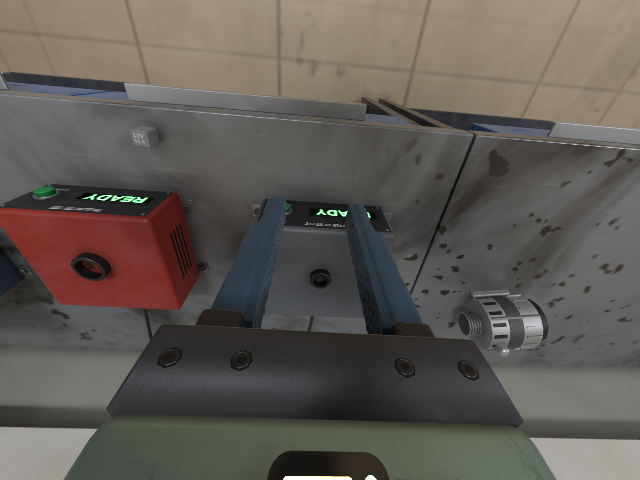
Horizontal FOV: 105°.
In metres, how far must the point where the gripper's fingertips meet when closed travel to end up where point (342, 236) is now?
0.25

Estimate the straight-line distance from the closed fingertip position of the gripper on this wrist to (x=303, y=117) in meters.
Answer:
0.32

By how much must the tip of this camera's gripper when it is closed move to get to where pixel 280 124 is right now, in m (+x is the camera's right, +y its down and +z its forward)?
(-0.063, -0.174, 0.246)

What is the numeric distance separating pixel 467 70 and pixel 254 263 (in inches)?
57.33

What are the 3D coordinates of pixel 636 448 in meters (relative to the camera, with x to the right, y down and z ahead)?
(0.802, 0.528, 0.627)

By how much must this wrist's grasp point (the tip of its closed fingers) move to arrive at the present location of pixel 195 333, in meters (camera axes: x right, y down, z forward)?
(-0.027, 0.041, -0.108)

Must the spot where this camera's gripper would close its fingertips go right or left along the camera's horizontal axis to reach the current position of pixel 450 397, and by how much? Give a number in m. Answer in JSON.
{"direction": "right", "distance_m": 0.030}

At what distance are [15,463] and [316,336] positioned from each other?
0.90 meters

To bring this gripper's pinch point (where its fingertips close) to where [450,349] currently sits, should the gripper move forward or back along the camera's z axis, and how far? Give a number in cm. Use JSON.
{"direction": "back", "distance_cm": 10.5}

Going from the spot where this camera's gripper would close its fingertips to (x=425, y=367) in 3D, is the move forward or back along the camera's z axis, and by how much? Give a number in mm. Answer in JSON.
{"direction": "back", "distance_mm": 110}

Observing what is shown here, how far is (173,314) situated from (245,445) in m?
0.77

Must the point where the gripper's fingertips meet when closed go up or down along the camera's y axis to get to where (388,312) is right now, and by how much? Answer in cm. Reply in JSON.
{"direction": "down", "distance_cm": 4.4}

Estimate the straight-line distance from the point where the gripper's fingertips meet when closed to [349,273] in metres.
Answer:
0.30

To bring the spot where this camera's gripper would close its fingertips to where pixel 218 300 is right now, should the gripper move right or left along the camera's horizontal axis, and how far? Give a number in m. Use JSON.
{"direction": "left", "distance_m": 0.031}

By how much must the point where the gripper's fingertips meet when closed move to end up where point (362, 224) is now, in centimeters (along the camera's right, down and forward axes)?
(2.6, 1.1, -2.9)

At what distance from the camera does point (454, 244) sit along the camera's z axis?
1.826 feet

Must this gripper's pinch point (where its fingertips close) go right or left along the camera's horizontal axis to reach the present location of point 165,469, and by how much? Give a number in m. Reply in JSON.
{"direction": "left", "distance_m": 0.021}

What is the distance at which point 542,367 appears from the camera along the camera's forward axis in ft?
2.77

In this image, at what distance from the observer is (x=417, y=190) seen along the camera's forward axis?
1.582 ft

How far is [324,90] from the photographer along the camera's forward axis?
1.16m
